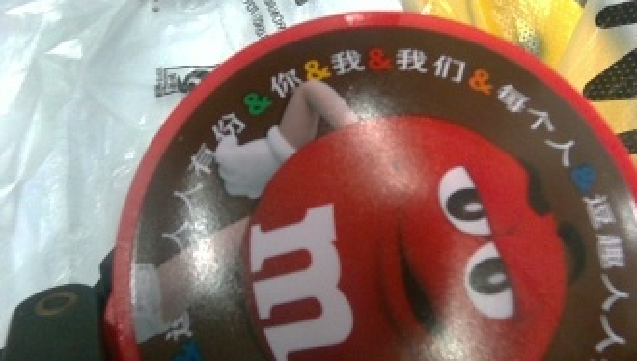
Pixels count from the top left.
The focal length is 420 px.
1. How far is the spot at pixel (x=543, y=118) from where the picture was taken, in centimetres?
4.7 centimetres.
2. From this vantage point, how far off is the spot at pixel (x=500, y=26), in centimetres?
12.9 centimetres.
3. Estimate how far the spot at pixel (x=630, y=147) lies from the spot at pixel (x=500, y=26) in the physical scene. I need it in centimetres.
5.5 centimetres.
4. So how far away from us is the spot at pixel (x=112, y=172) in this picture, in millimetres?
125 millimetres.
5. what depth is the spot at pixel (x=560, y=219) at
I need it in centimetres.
4.5 centimetres.
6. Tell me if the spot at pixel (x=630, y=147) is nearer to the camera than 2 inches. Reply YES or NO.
NO.
